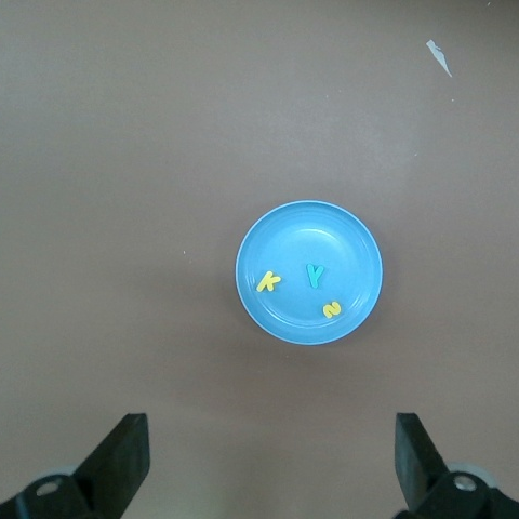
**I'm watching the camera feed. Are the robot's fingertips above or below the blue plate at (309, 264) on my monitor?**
below

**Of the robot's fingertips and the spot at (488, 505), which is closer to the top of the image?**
the robot's fingertips

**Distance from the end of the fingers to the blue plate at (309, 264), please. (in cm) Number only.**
42.5

